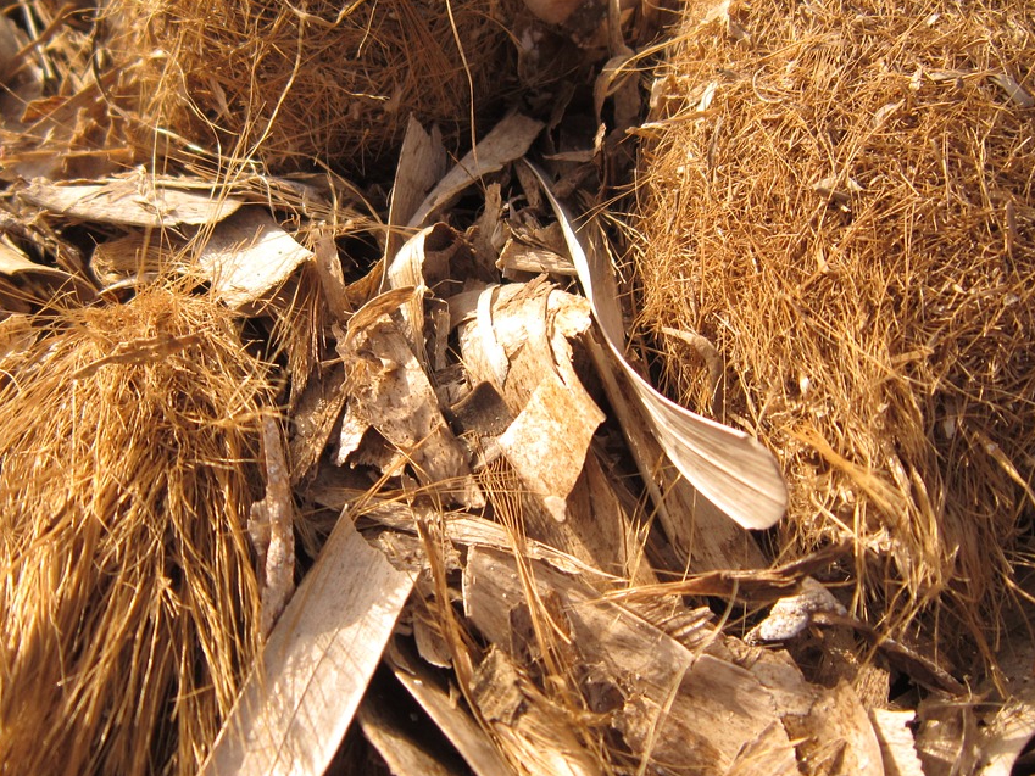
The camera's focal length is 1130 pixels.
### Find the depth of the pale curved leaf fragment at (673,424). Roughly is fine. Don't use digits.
twelve centimetres

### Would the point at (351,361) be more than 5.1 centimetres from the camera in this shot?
yes

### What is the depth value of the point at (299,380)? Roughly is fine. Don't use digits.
thirteen centimetres

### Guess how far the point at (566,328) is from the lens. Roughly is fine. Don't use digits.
thirteen centimetres

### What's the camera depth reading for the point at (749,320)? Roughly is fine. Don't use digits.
twelve centimetres

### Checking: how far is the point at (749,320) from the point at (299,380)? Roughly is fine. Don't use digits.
five centimetres

